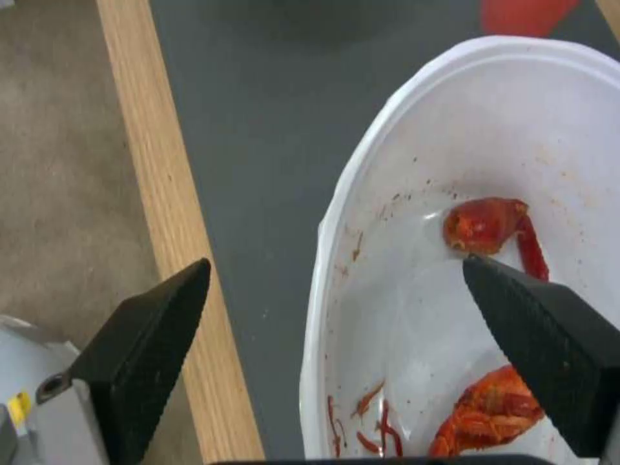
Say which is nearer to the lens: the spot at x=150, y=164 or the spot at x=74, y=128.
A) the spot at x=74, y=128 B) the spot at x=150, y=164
B)
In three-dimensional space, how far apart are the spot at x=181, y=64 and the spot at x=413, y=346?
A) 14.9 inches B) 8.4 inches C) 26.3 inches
B)
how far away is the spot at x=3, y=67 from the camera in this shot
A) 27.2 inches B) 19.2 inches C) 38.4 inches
C)
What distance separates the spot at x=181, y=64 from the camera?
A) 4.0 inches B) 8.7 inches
B)
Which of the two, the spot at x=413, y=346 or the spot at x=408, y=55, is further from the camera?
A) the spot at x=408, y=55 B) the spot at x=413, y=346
A)
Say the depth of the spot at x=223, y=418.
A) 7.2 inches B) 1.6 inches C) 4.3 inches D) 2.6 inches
A)
